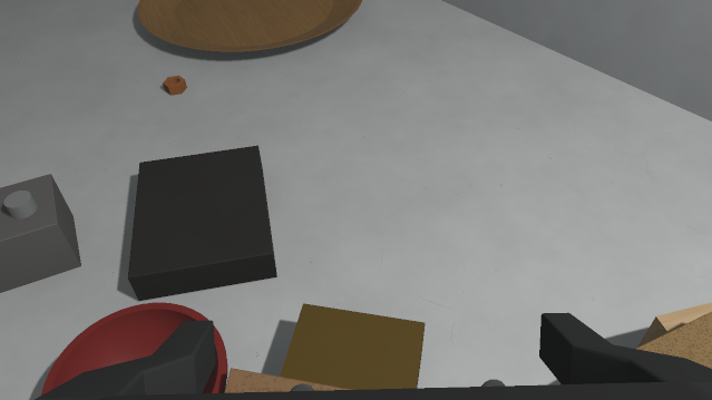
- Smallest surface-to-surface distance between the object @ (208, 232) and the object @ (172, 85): 5 in
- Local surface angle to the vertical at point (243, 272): 0 degrees
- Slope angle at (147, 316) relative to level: 79 degrees
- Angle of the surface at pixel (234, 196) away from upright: 90 degrees
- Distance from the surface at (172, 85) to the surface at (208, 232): 9 in
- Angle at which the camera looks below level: 44 degrees
